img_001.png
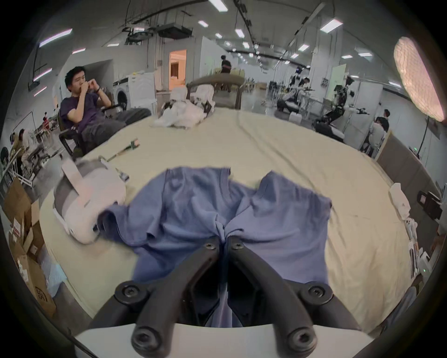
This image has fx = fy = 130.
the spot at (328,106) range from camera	235 cm
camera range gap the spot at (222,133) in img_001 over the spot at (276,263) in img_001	36 cm
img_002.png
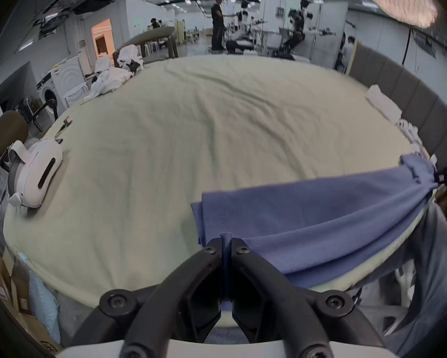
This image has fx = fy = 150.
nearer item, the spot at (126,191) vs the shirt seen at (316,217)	the shirt seen at (316,217)
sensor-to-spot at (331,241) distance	12 cm
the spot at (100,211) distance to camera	17 cm
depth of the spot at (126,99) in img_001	150 cm
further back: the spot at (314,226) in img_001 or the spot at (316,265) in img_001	the spot at (314,226) in img_001
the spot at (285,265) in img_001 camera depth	17 cm
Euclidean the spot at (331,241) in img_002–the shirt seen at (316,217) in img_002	3 cm
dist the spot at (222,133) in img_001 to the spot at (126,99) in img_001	217 cm
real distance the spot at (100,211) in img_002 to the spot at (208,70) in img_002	58 cm
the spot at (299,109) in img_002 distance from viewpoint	32 cm
